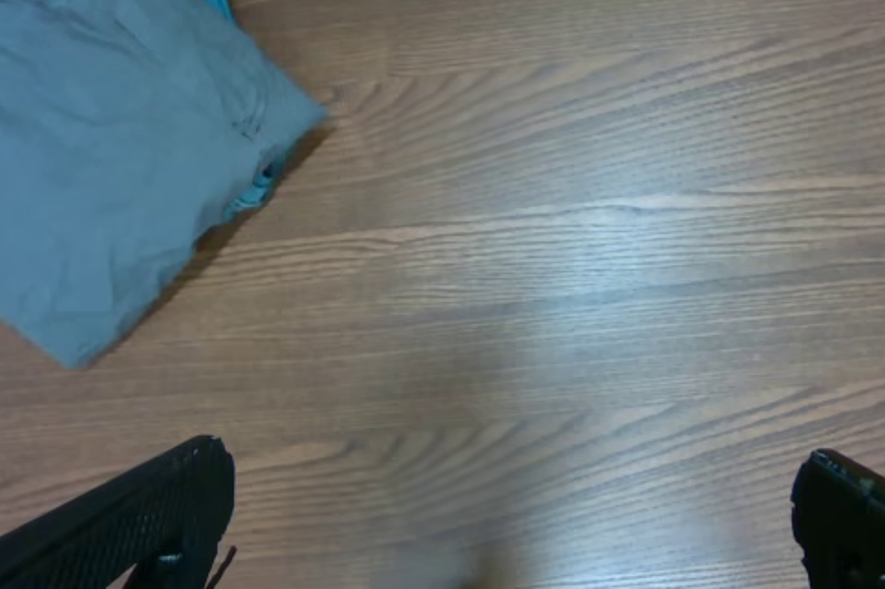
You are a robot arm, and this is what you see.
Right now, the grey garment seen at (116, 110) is 428 millimeters from the gripper tips.
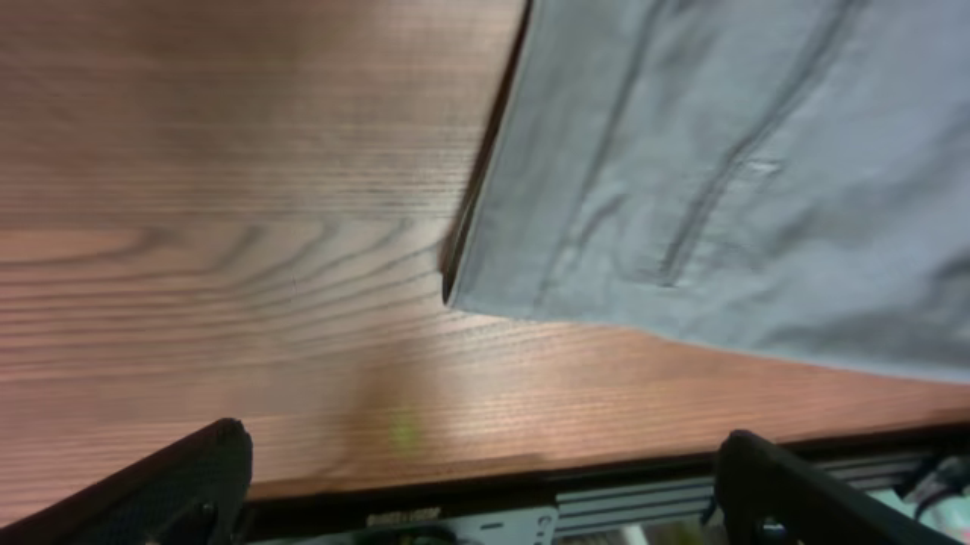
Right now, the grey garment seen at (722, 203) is 186 millimeters from the gripper tips.
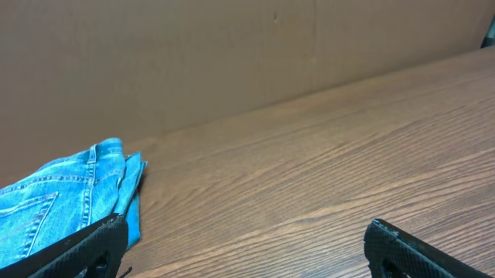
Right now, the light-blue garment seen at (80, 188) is 367 millimeters from the gripper tips.
